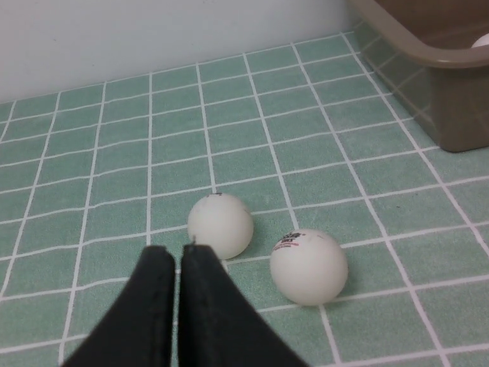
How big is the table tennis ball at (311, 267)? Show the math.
Real span: about 3.8 cm
Edges: (270, 267), (347, 267)
Apparent span = 347 - 270 = 77 px
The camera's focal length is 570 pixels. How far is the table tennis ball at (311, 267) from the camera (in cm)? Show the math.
Depth = focal length * real span / apparent span = 570 * 3.8 / 77 = 28.1 cm
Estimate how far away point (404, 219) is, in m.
0.341
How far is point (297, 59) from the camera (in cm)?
52.9
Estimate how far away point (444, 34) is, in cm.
50.7
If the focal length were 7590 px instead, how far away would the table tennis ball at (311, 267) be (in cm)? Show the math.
Depth = focal length * real span / apparent span = 7590 * 3.8 / 77 = 374.6 cm
